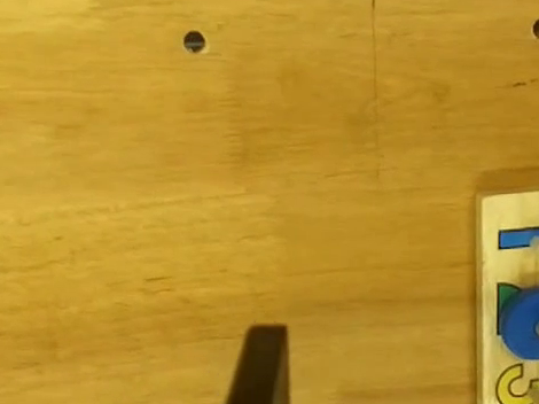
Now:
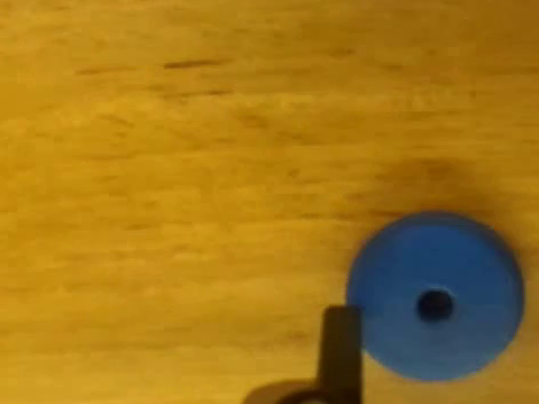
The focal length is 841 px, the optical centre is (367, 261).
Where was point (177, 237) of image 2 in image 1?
[152, 352]
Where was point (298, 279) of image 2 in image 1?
[210, 367]
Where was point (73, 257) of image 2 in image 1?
[102, 365]
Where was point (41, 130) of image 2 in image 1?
[87, 310]
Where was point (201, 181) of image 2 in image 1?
[163, 327]
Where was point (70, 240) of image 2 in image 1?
[100, 358]
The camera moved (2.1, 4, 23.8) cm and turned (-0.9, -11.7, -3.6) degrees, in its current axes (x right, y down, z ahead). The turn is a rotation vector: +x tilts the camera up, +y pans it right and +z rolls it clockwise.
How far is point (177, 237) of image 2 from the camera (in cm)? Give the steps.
Same point in image 1: (152, 352)
Lens distortion: small
With the camera's turn undone = (152, 352) rotated by (0.9, 11.7, 3.6) degrees = (324, 328)
Parallax in x = 324 - 177 = 147 px
Pixels from centre = 324 - 367 = -43 px
Depth = (focal length · move right - pixels from centre · move ahead) / parallax = (841 · 2.1 - (-43) · 23.8) / 147 = (1766.1 - (-1023.4)) / 147 = 2789.5 / 147 = 19.0 cm
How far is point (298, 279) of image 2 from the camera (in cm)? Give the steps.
Same point in image 1: (210, 367)
Lens distortion: small
With the camera's turn undone = (210, 367) rotated by (0.9, 11.7, 3.6) degrees = (378, 347)
Parallax in x = 378 - 298 = 80 px
Pixels from centre = 378 - 367 = 11 px
Depth = (focal length · move right - pixels from centre · move ahead) / parallax = (841 · 2.1 - 11 · 23.8) / 80 = (1766.1 - 261.8) / 80 = 1504.3 / 80 = 18.8 cm
